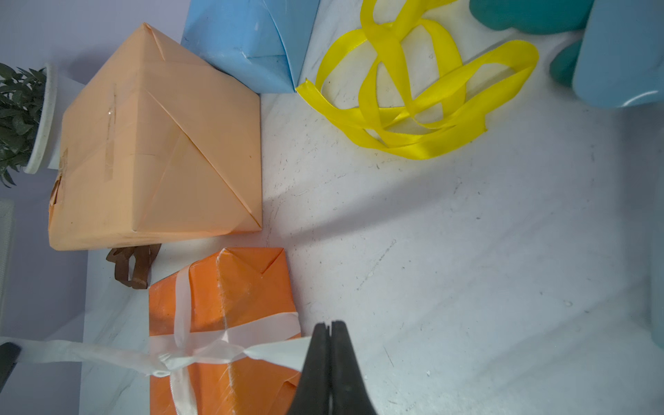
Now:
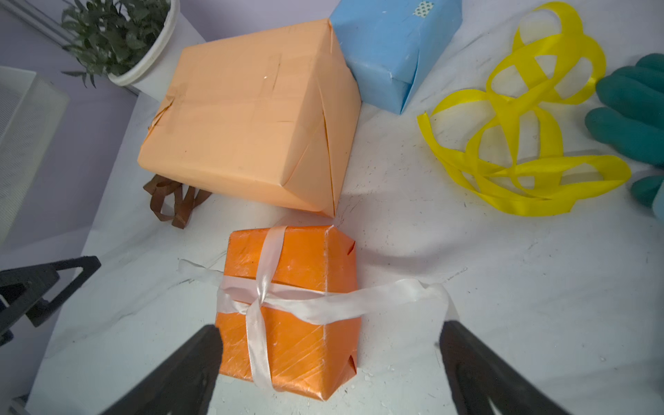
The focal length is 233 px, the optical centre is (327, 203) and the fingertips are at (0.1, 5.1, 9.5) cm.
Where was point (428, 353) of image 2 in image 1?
[378, 353]
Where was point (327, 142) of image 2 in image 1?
[203, 156]
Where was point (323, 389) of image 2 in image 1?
out of view
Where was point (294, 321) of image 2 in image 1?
[214, 367]
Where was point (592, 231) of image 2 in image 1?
[522, 144]
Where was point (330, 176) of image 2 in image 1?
[230, 190]
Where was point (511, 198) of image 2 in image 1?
[419, 141]
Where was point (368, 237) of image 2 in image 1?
[296, 239]
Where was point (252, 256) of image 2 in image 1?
[167, 307]
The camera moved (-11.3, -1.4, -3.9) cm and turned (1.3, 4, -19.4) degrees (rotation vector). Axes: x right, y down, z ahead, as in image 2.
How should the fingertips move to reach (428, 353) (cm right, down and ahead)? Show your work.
Match in image 1: (378, 353)
Lens distortion: small
Without the rotation = (378, 353) rotated by (-1.3, -4, 19.4) degrees = (308, 366)
Disparity in x = 308 − 428 = -120 px
Pixels from centre = 308 − 327 = -19 px
Depth = (focal length × move right − pixels from centre × move ahead) ÷ disparity = (233 × (-11.3) − (-19) × (-3.9)) ÷ (-120) = (-2632.9 − 74.1) ÷ (-120) = -2707 ÷ (-120) = 22.6 cm
Right of the camera ≈ 9.7 cm
Down from the camera ≈ 13.7 cm
From the fingertips = (right, down, depth) − fingertips = (9.7, 13.7, 22.6) − (0.1, 5.1, 9.5) = (9.6, 8.6, 13.1) cm
If I closed now, would that point be between the fingertips? no
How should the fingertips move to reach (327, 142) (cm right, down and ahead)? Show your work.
Match in image 1: (203, 156)
Lens distortion: small
Without the rotation = (203, 156) rotated by (-1.3, -4, 19.4) degrees = (205, 117)
Disparity in x = 205 − 327 = -122 px
Pixels from centre = 205 − 327 = -122 px
Depth = (focal length × move right − pixels from centre × move ahead) ÷ disparity = (233 × (-11.3) − (-122) × (-3.9)) ÷ (-122) = (-2632.9 − 475.8) ÷ (-122) = -3108.7 ÷ (-122) = 25.5 cm
Right of the camera ≈ -0.1 cm
Down from the camera ≈ -6.2 cm
From the fingertips = (right, down, depth) − fingertips = (-0.1, -6.2, 25.5) − (0.1, 5.1, 9.5) = (-0.2, -11.3, 16.0) cm
If I closed now, would that point be between the fingertips? no
